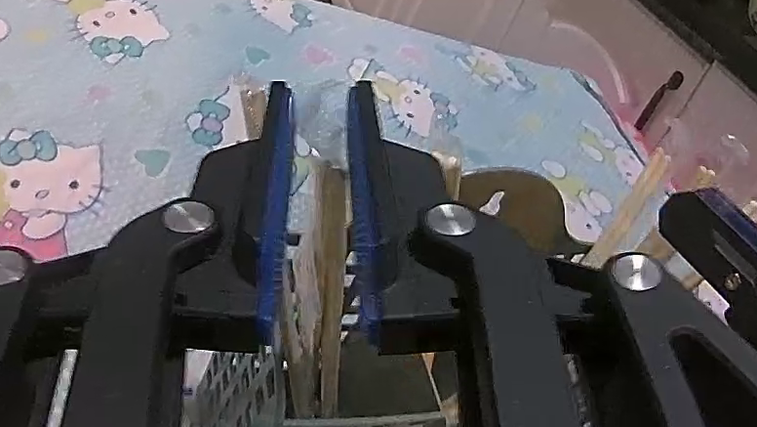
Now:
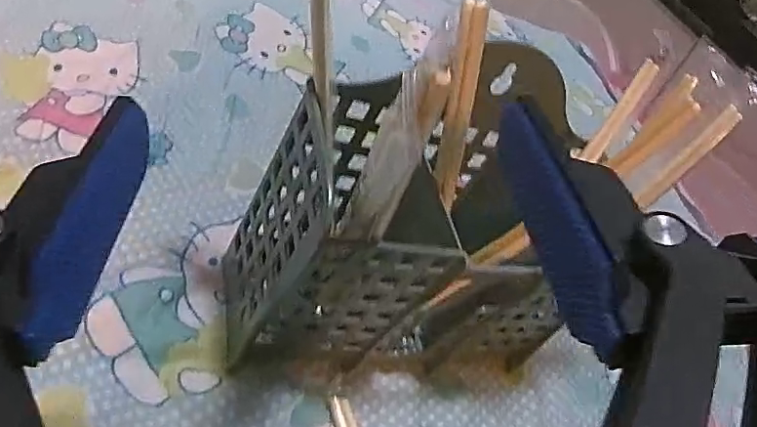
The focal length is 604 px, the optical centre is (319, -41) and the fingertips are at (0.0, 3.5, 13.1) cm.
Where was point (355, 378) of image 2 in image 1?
out of view
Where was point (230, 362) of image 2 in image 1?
out of view
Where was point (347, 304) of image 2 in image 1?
out of view
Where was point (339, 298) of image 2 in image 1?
out of view
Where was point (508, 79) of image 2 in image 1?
[496, 205]
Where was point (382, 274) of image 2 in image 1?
out of view
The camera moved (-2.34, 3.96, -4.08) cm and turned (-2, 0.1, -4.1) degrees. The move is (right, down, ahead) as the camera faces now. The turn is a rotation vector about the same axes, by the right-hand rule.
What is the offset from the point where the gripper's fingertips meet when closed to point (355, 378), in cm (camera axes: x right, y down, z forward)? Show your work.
Match in image 1: out of view, so can't triangulate
Depth: about 23.9 cm
Right of the camera: about 1.7 cm
Down from the camera: about 20.2 cm
Offset = (right, down, depth) - fingertips = (1.7, 20.2, 23.9) - (0.0, 3.5, 13.1) = (1.7, 16.7, 10.8) cm
Between the fingers? no
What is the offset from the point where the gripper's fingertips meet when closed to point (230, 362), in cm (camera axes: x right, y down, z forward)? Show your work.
Match in image 1: out of view, so can't triangulate
Depth: about 22.2 cm
Right of the camera: about -4.0 cm
Down from the camera: about 17.9 cm
Offset = (right, down, depth) - fingertips = (-4.0, 17.9, 22.2) - (0.0, 3.5, 13.1) = (-4.0, 14.4, 9.1) cm
Between the fingers? no
